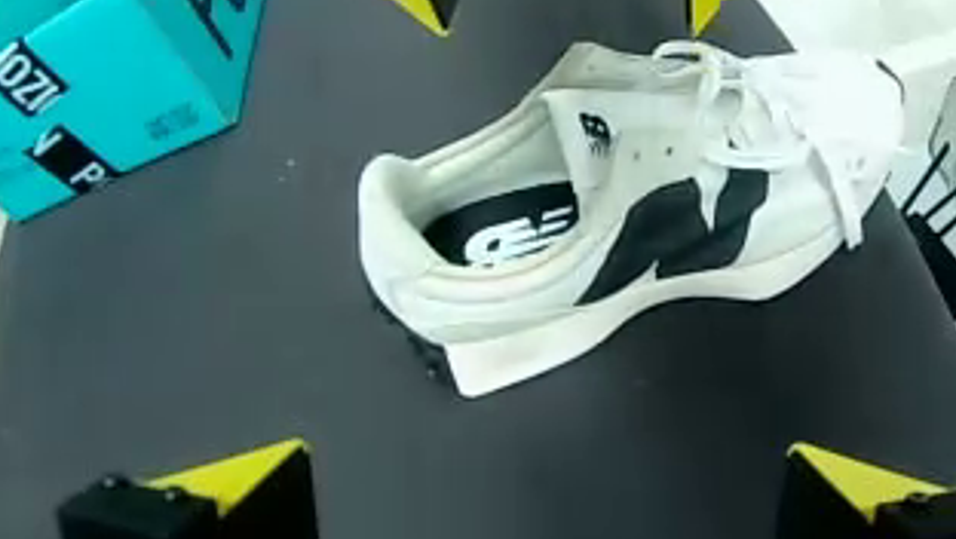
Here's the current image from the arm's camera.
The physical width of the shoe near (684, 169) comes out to 12.5 cm.
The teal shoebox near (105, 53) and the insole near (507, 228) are 32.2 cm apart.
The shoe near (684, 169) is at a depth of 26.5 cm.
